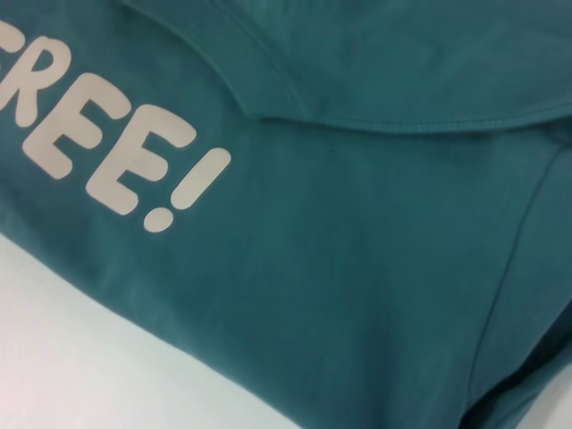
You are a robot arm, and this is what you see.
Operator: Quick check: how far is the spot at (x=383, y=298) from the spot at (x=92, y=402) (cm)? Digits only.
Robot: 13.1
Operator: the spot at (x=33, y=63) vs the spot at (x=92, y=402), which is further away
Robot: spot at (x=33, y=63)
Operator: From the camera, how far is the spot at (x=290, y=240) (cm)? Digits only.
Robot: 23.9
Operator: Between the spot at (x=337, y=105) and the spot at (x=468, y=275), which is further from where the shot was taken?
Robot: spot at (x=337, y=105)
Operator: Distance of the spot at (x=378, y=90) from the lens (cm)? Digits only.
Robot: 25.6
